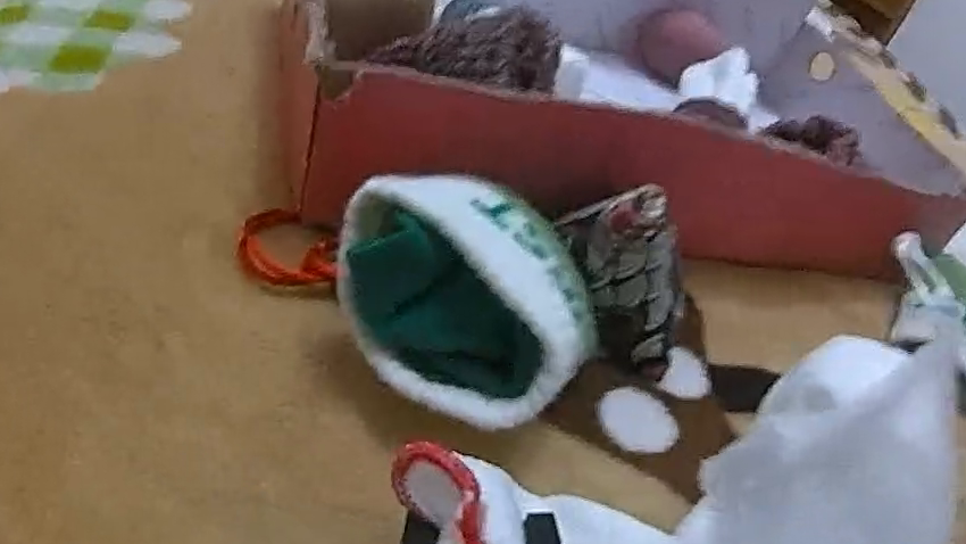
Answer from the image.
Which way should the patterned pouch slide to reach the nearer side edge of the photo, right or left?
right
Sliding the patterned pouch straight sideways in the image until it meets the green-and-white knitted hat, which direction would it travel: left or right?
left
